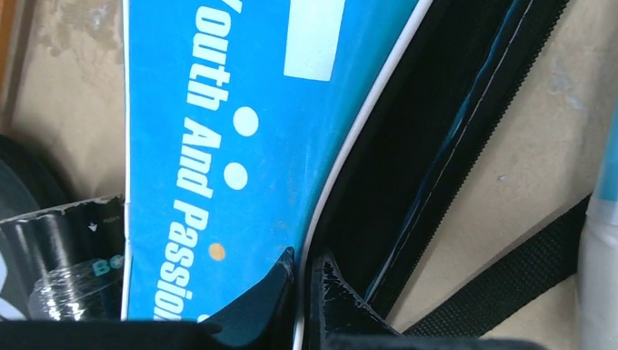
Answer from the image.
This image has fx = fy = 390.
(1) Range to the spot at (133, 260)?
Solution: 20.1 centimetres
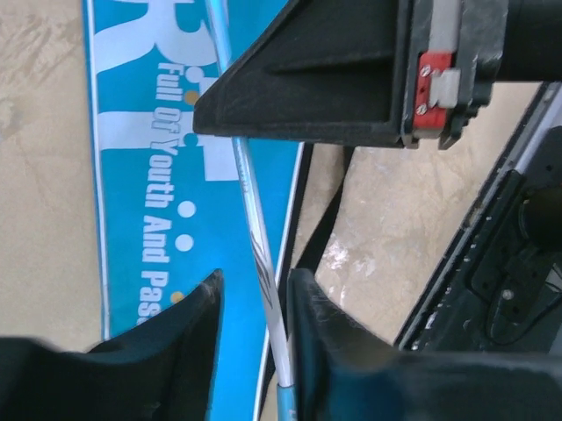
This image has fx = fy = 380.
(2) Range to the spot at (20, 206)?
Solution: 27.4 centimetres
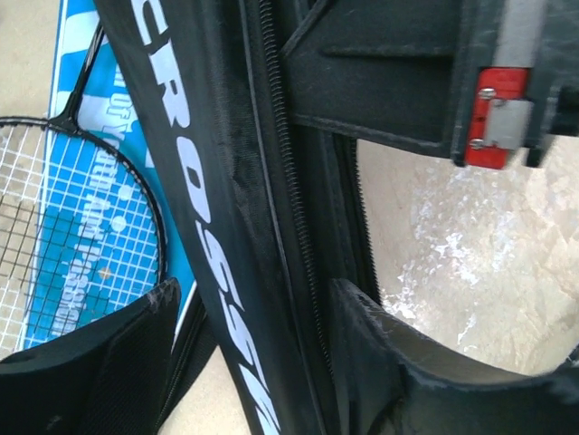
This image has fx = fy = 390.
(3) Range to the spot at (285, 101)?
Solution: 12.9 centimetres
